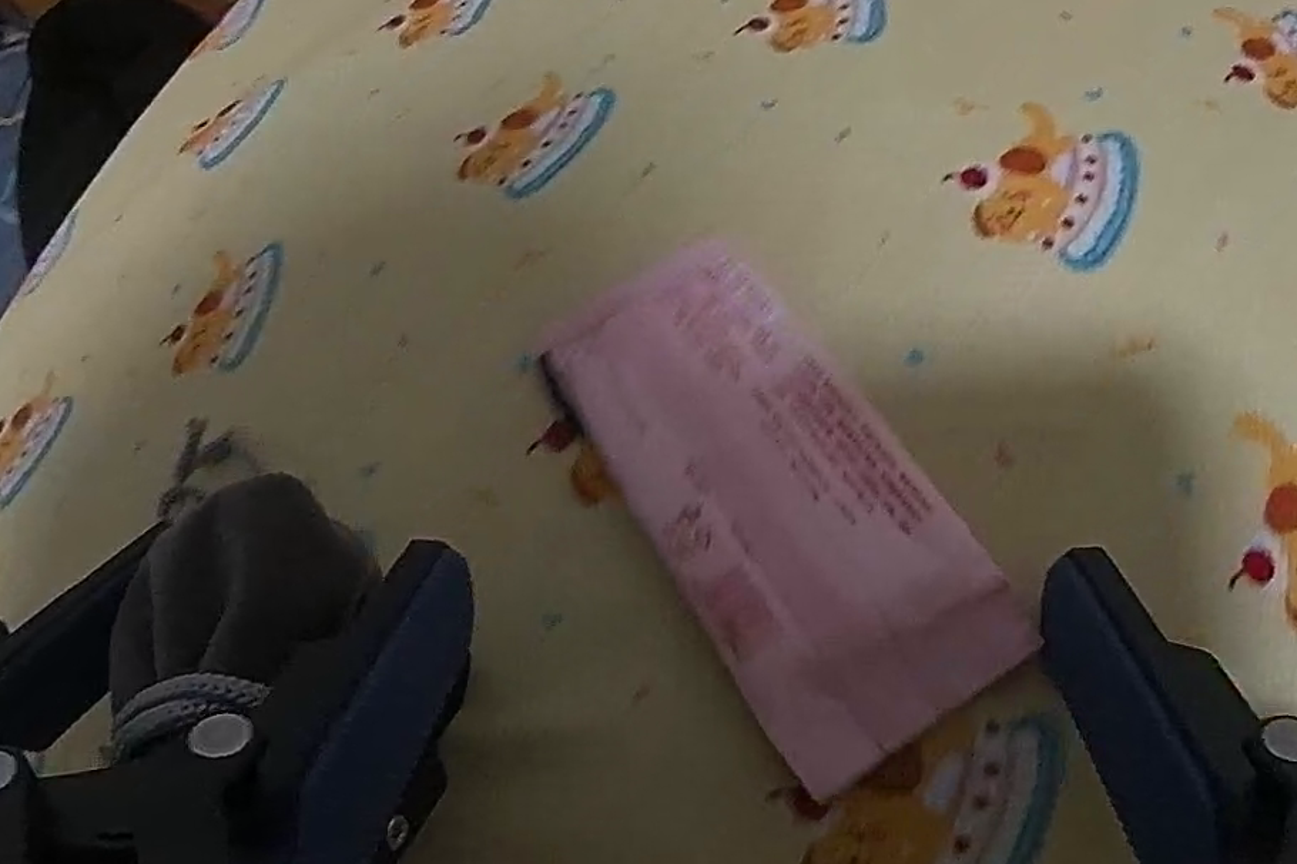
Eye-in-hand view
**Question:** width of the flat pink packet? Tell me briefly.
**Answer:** 1.5 inches

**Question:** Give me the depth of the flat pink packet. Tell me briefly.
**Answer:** Roughly 4.9 inches from the viewpoint.

